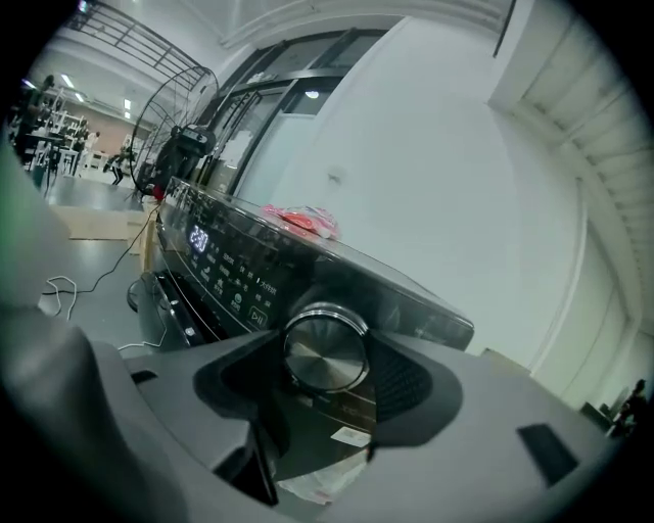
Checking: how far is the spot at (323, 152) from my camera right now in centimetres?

approximately 89.4 centimeters

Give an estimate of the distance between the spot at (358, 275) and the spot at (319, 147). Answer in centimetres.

approximately 110.0 centimeters

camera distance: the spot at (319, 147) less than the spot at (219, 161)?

yes

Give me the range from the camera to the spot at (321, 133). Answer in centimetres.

approximately 89.3 centimeters

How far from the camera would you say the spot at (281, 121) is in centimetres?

approximately 140.4 centimeters

